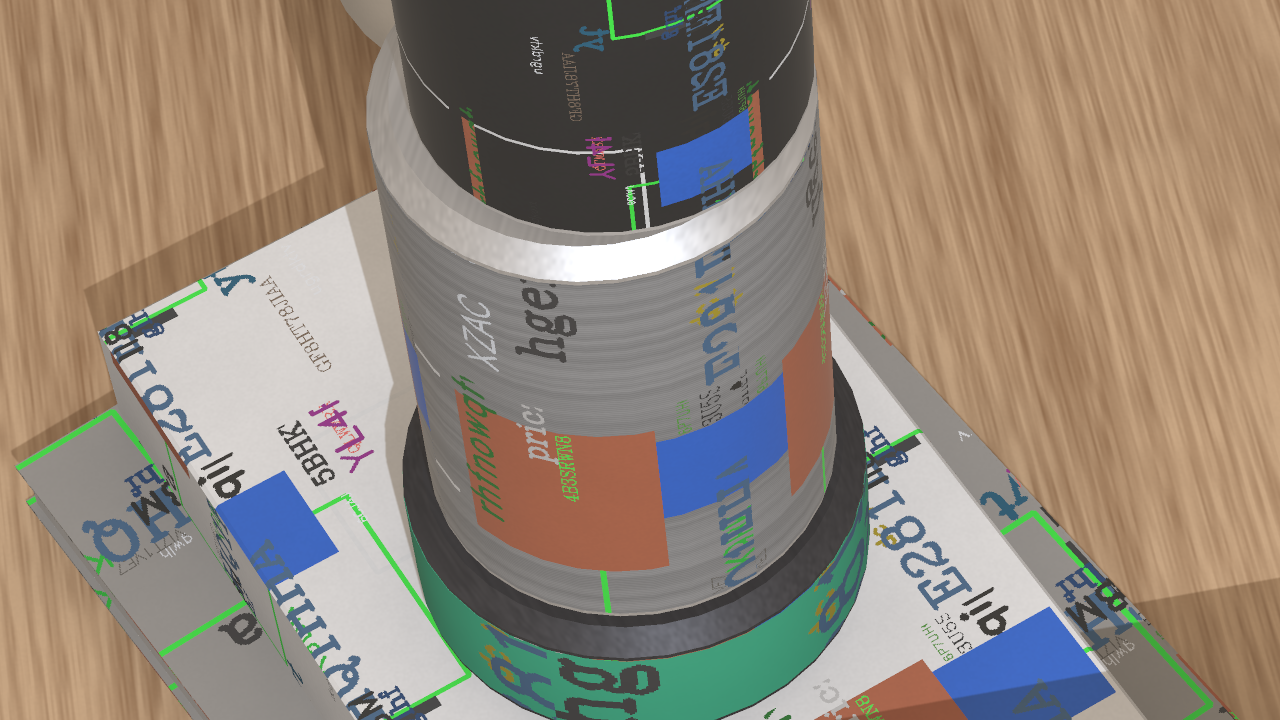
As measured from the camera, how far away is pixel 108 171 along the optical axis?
999 mm

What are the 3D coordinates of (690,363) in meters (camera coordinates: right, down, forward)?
(0.008, 0.001, 0.772)

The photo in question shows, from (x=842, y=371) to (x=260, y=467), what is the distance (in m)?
0.113

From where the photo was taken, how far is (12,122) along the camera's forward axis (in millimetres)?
1008

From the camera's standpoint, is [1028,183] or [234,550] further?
[1028,183]

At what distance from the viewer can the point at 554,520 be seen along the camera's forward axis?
0.809 m

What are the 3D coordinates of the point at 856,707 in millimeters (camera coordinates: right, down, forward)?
(40, 64, 863)

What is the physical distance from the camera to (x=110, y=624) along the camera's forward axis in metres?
0.935

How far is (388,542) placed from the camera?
0.890 m

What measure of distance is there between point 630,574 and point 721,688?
0.041 meters

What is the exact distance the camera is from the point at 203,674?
35.85 inches

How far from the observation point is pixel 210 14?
3.353 ft

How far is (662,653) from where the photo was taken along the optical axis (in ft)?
2.742

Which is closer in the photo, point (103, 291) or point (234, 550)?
point (234, 550)

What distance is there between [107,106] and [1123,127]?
8.54 inches

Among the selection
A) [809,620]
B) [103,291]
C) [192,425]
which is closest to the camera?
[809,620]

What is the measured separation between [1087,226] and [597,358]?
233 mm

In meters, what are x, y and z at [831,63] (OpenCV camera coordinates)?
(0.041, -0.063, 1.003)

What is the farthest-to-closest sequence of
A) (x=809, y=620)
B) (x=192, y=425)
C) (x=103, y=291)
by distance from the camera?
1. (x=103, y=291)
2. (x=192, y=425)
3. (x=809, y=620)

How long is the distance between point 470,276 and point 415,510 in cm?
10.8

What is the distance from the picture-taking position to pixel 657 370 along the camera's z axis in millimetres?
770

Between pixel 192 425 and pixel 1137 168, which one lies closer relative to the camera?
pixel 192 425
